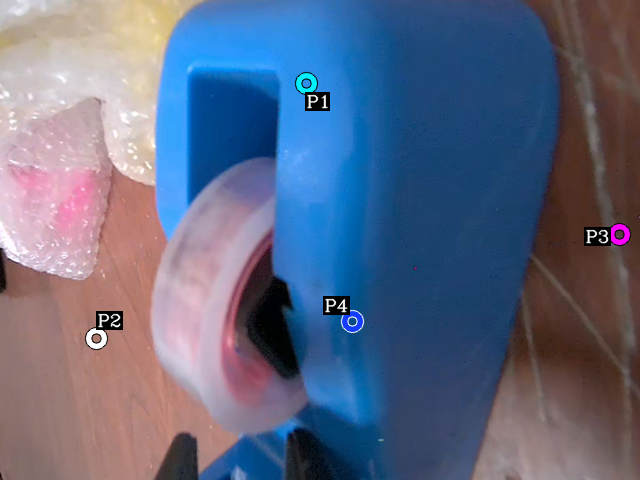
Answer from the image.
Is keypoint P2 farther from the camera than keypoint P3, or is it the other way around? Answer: keypoint P2
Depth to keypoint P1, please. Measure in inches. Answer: about 2.3 in
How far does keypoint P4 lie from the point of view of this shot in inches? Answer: about 2.6 in
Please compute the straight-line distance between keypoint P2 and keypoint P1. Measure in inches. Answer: about 10.4 in
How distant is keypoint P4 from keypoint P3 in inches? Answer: about 1.9 in
